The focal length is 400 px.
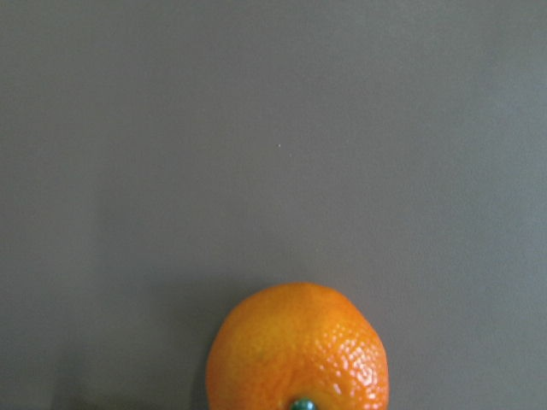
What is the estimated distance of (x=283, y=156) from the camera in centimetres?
19.3

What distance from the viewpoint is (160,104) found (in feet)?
0.64

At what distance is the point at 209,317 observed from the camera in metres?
0.19

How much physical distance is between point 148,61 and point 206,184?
67 mm

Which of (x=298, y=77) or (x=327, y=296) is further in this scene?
(x=298, y=77)

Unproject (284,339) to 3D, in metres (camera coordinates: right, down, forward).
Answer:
(0.003, 0.048, 0.139)

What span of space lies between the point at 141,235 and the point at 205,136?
58 mm

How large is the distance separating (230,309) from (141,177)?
3.08 inches

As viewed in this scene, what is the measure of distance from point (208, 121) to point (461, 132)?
123 mm

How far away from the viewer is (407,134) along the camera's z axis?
0.19m

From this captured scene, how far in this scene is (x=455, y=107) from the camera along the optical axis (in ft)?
0.63

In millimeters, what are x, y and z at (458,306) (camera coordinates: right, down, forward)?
(89, 50, 191)

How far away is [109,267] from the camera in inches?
7.67

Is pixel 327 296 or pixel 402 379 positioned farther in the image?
pixel 402 379

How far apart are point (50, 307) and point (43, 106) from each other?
0.327ft

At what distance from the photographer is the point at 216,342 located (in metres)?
0.16

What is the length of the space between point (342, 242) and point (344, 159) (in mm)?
40

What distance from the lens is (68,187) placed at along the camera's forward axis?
0.641 feet

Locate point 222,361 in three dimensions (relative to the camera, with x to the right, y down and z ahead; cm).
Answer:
(-1.9, 5.9, 14.6)

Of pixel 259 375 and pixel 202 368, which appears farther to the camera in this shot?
pixel 202 368

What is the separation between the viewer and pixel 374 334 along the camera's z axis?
155 mm
